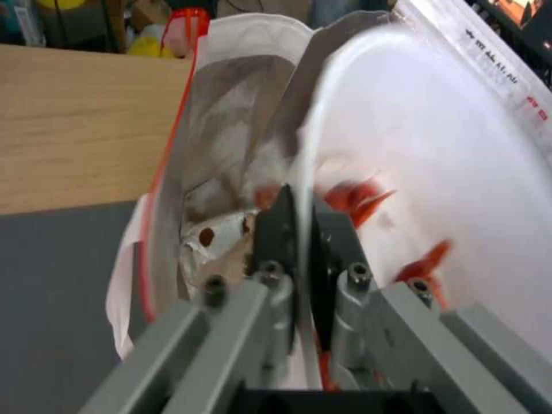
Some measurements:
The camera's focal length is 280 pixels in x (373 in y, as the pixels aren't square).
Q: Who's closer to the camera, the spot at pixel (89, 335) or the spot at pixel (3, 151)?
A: spot at pixel (89, 335)
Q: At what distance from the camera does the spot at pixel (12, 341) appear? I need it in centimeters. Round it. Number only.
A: 32
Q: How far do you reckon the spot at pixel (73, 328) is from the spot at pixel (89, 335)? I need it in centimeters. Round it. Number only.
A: 2
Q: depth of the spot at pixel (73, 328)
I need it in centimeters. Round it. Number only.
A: 34
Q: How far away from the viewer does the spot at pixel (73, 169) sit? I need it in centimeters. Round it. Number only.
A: 41
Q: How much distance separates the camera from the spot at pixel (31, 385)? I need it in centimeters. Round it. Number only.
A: 31
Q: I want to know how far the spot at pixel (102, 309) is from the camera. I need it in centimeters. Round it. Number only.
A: 36
